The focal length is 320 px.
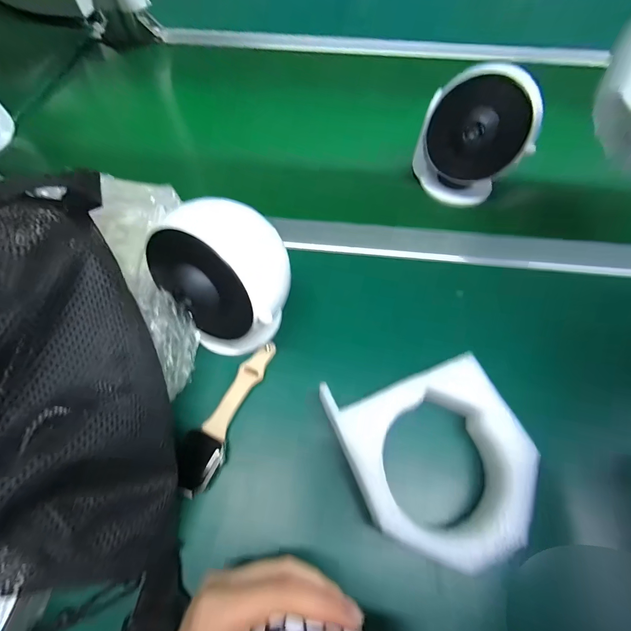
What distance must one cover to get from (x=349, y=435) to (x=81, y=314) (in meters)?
0.199

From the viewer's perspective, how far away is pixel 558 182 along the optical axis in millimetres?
378

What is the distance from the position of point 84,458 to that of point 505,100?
0.447 meters

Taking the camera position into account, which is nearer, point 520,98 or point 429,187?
point 520,98

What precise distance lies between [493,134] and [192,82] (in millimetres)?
642

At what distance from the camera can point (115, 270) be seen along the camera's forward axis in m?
0.255

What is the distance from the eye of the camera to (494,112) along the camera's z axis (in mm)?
314

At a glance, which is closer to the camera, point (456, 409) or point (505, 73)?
point (456, 409)

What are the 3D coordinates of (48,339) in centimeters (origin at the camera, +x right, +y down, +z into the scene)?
(-16.4, 1.5, 19.9)

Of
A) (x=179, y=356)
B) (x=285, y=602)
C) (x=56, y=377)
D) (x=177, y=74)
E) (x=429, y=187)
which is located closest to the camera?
(x=285, y=602)

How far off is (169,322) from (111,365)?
0.057 m

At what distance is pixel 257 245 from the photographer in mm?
236

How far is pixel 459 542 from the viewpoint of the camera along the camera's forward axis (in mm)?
205

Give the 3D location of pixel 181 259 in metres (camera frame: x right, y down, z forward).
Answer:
(-0.093, -0.039, 0.225)

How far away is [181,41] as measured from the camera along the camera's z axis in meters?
0.597

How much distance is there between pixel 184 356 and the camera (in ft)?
0.842

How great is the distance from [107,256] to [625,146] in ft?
1.339

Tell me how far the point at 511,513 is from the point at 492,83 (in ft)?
1.201

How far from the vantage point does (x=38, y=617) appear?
0.685 feet

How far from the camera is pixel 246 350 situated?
11.65 inches

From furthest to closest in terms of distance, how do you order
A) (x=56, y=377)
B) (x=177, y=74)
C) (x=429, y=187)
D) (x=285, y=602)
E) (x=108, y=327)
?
1. (x=177, y=74)
2. (x=429, y=187)
3. (x=108, y=327)
4. (x=56, y=377)
5. (x=285, y=602)

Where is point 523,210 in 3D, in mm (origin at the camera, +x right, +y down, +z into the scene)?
(266, -134, 414)
